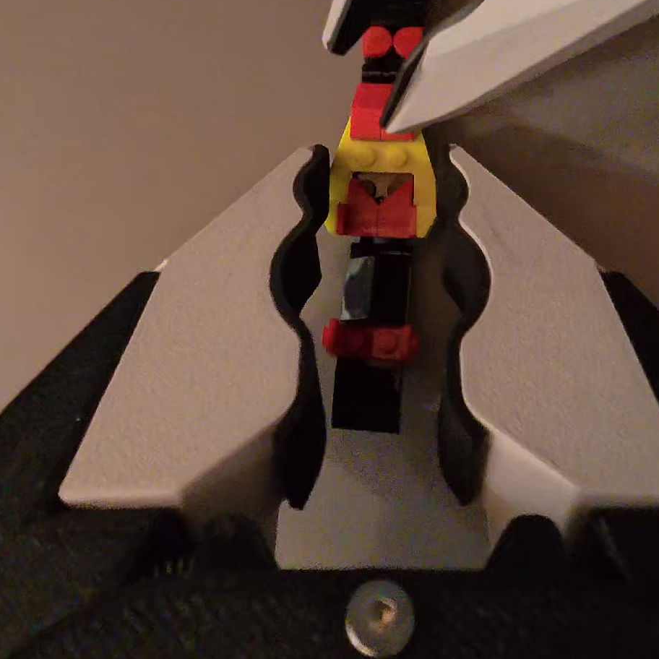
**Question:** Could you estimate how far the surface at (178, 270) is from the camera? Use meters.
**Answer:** 0.10 meters

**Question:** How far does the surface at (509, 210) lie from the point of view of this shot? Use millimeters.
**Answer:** 106 millimeters

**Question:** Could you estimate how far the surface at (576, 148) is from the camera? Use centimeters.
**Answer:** 15 centimeters

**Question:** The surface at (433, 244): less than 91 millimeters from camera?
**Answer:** No

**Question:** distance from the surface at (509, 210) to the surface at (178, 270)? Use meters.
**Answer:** 0.06 meters

